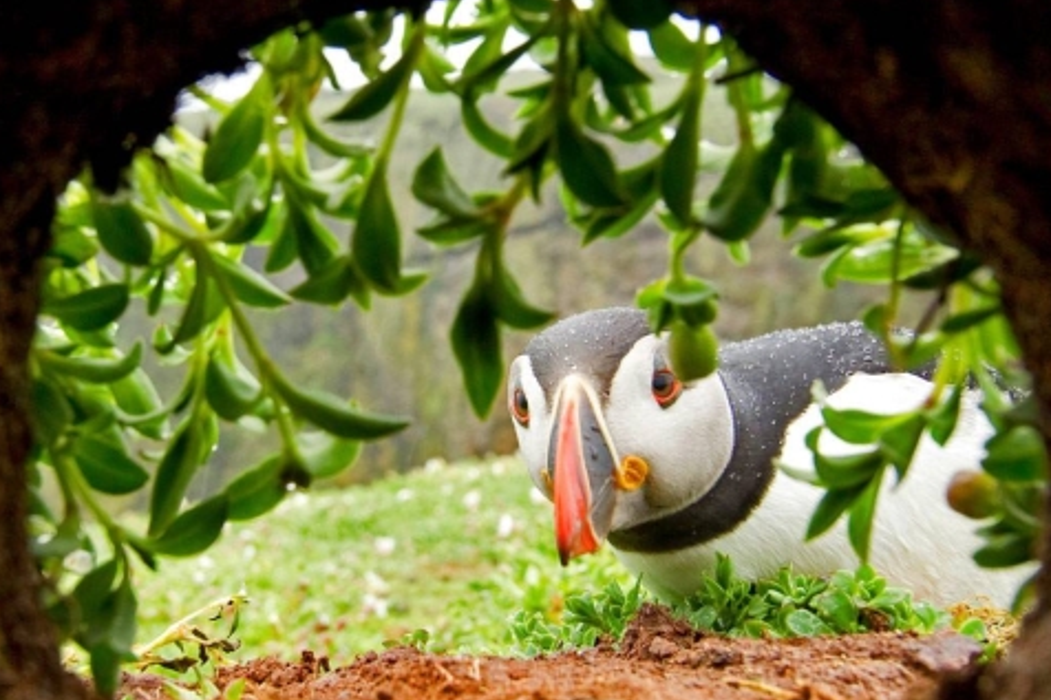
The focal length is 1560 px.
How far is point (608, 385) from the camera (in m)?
0.47
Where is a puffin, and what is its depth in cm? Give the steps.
Position in the image: (734, 458)
Endpoints: (508, 400), (1030, 564)
Span in pixels = √((1030 - 508)² + (564 - 400)²) = 547 px
Physical span ≈ 16.5 cm
Depth = focal length × physical span / span in pixels = 1560 × 16.5 / 547 = 47.1 cm
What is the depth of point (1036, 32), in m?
0.20
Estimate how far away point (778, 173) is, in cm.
24.7
